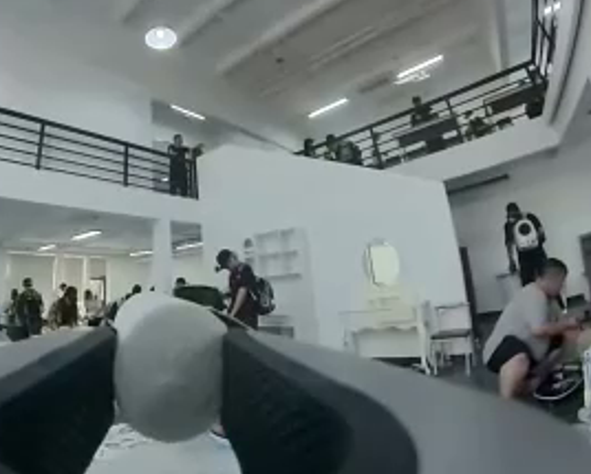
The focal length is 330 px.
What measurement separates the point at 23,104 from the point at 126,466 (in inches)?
208.38

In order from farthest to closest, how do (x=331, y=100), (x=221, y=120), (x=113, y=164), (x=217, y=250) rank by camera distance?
(x=331, y=100), (x=221, y=120), (x=217, y=250), (x=113, y=164)

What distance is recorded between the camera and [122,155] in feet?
16.871

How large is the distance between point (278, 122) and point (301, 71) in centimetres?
184.7

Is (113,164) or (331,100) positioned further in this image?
(331,100)

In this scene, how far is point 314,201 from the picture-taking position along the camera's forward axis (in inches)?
197.85

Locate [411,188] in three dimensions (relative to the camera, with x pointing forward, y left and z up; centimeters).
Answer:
(438.0, -148.1, 57.4)

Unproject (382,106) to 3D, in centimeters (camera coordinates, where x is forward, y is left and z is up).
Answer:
(925.4, -258.7, 351.2)

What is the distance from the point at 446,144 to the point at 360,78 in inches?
156.92

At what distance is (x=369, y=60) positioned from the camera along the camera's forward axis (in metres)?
8.097

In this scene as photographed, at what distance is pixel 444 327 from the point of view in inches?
157.61

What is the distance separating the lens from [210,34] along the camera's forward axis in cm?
619.1

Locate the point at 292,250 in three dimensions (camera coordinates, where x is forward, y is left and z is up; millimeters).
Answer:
(5124, 44, -198)

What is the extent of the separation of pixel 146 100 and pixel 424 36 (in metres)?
6.771

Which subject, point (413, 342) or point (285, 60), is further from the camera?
point (285, 60)

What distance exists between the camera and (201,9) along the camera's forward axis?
17.833 ft

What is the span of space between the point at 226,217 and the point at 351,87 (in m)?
5.697

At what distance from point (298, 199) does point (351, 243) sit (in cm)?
105.3

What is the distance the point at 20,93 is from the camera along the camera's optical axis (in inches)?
139.88

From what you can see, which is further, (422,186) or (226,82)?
(226,82)

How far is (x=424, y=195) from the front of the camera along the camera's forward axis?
4.302 meters

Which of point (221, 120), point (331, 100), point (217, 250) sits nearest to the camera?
point (217, 250)

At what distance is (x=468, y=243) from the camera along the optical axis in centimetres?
633.6
